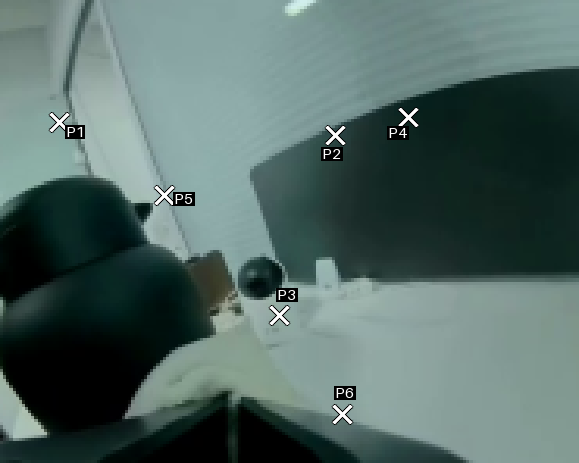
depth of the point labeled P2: 346 mm.
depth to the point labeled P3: 279 mm.
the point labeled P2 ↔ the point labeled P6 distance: 348 mm.
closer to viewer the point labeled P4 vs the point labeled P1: The point labeled P4.
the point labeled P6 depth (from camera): 152 mm.
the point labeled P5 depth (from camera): 677 mm.
